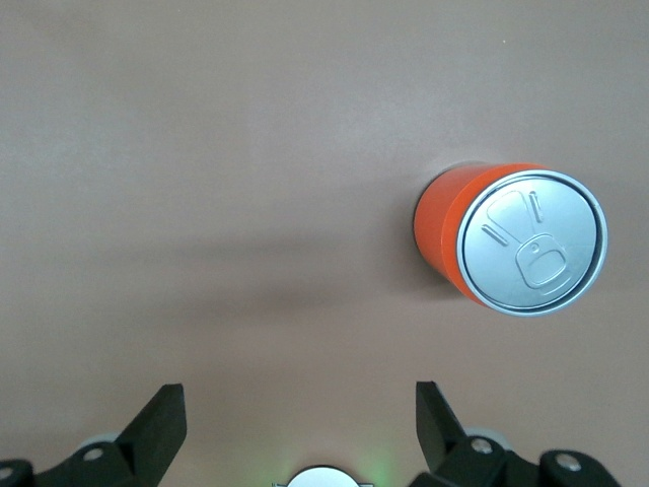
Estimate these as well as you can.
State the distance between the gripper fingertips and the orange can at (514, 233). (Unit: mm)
349 millimetres
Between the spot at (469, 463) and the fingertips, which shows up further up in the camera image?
the fingertips
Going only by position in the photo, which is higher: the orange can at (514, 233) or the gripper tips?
the orange can at (514, 233)
